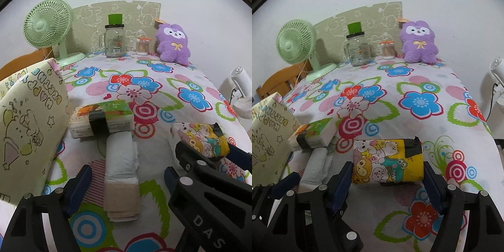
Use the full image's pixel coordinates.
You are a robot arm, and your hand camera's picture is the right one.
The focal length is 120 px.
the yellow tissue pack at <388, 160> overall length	6.8 cm
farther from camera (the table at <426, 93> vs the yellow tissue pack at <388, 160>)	the table
